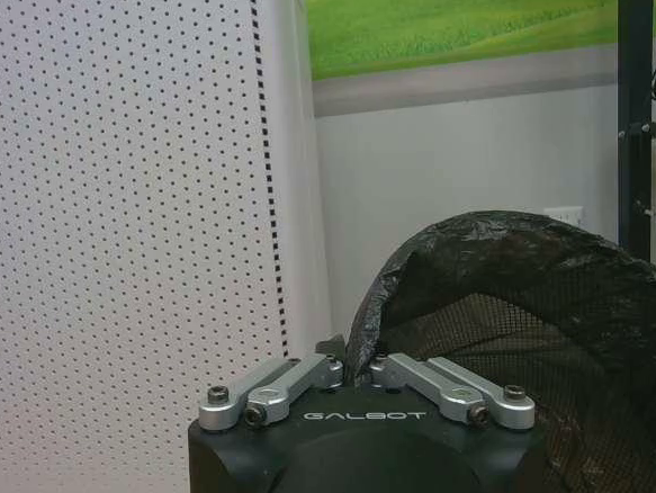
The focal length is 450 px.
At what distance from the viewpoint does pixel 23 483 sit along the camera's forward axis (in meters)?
0.624

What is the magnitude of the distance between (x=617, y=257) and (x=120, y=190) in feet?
1.724

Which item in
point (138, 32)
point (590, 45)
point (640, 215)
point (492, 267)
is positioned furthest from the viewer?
point (590, 45)

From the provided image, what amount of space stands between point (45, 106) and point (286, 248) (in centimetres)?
35.1

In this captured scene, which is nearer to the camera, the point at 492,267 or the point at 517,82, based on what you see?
the point at 492,267

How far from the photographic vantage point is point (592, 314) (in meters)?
0.266

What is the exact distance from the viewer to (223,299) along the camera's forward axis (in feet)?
1.820

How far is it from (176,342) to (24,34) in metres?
0.427

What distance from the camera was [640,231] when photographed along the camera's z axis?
2.732ft

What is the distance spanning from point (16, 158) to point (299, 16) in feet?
1.466

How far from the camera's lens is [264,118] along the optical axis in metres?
0.530

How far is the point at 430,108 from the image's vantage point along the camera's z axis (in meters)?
0.989

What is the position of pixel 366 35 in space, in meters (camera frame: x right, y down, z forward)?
(0.085, -0.471, 0.985)

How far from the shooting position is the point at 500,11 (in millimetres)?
943

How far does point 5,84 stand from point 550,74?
3.227 feet

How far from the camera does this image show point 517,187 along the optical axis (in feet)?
3.236

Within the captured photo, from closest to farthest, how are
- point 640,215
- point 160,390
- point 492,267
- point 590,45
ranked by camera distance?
point 492,267 < point 160,390 < point 640,215 < point 590,45

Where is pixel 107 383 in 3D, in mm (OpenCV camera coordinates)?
(-296, 184, 588)

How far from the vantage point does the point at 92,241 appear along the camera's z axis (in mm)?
565

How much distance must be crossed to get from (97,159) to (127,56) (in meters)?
0.130

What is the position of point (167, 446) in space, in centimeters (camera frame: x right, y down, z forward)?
(-21.6, 26.9, 58.9)

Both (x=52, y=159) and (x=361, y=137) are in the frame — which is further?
(x=361, y=137)

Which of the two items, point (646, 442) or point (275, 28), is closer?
point (646, 442)
